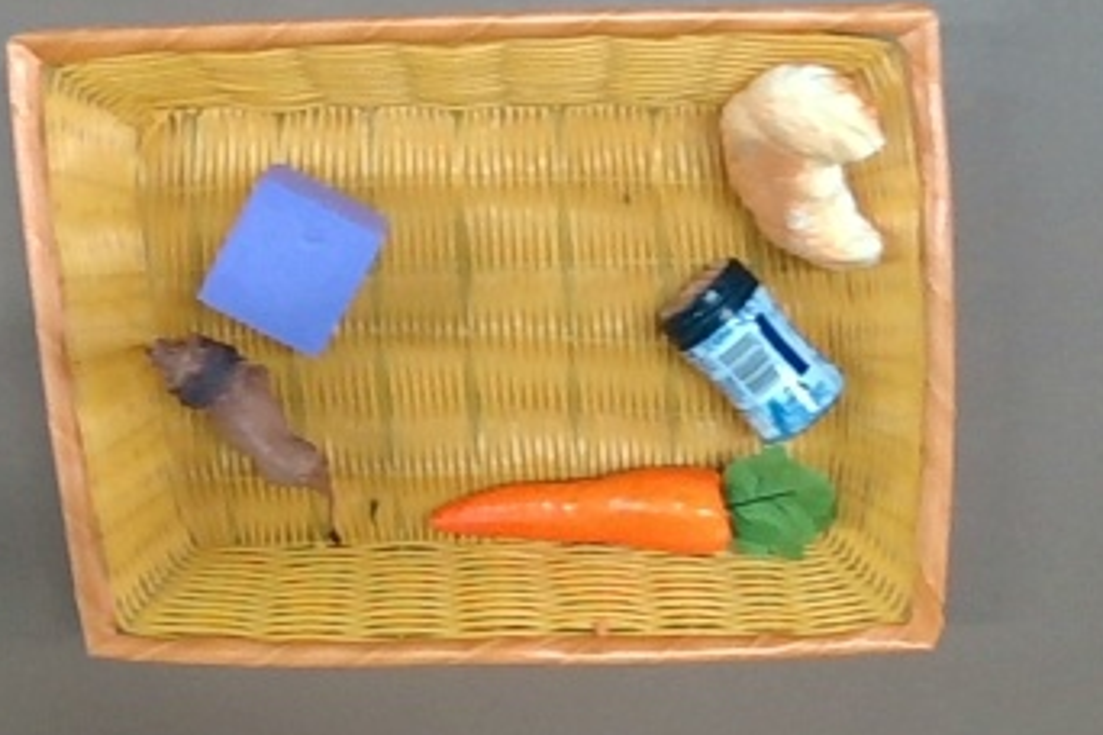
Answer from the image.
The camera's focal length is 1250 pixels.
Input: The basket — how wide is it in reality?
Output: 0.281 meters
Input: I'm about to grab the block. How wide is it?
Output: 0.061 meters
Input: Work out how long the basket is.
Output: 0.394 meters
Input: Depth to the block, please.
Output: 0.536 meters
Input: What's the camera's distance to the basket?
Output: 0.589 meters
